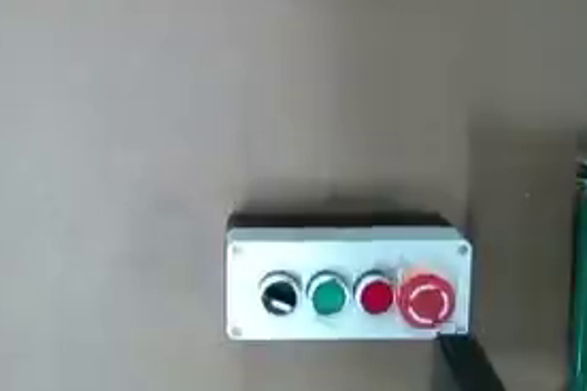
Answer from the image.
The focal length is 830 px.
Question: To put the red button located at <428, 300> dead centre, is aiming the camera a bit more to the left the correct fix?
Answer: no

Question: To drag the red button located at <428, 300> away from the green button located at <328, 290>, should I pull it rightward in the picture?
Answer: yes

